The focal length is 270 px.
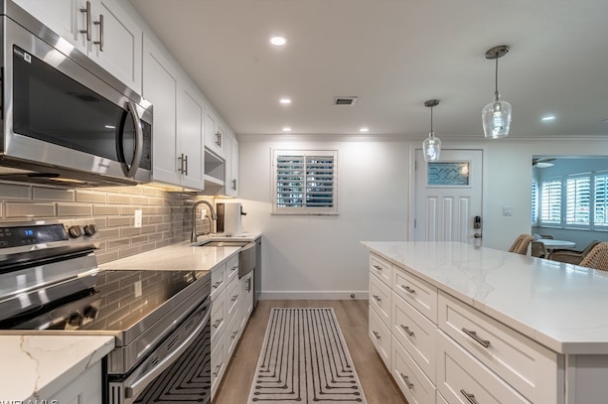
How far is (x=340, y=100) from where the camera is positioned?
2.67m

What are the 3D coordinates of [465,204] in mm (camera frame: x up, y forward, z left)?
(-45, 3972, -2366)

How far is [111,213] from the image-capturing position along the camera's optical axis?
167cm

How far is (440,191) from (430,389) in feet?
10.4

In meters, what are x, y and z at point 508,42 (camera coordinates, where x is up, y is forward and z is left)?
(0.99, 1.69, -1.27)

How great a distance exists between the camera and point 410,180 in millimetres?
3954

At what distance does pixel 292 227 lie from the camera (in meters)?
3.91

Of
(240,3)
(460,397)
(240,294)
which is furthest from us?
(240,294)

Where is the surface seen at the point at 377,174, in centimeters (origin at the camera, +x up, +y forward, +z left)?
(40, 397, -107)

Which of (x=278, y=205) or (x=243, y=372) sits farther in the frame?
(x=278, y=205)

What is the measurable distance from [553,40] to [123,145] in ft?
8.17

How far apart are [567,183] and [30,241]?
8.33 m

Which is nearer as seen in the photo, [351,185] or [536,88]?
[536,88]

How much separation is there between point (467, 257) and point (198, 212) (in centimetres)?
282

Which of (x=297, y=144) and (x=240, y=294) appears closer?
(x=240, y=294)

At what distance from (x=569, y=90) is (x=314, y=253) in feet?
10.5

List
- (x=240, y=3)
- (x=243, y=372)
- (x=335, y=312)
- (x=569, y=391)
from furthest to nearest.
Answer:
(x=335, y=312) → (x=243, y=372) → (x=240, y=3) → (x=569, y=391)

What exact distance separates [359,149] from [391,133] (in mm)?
505

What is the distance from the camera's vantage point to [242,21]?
1.54 m

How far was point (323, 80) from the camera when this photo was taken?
2253 millimetres

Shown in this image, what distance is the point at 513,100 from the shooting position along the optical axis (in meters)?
2.63

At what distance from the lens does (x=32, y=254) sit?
108 centimetres

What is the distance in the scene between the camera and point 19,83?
0.77 m
